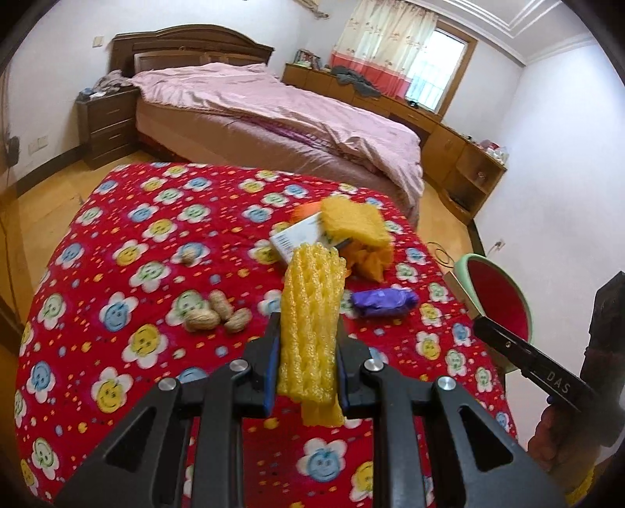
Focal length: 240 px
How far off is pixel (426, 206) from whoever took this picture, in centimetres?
213.3
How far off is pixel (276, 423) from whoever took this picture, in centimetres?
14.8
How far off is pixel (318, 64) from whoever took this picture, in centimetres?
276.0
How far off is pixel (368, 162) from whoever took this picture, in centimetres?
86.7
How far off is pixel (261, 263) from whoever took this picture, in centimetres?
25.7
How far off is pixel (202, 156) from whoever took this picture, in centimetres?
110.5
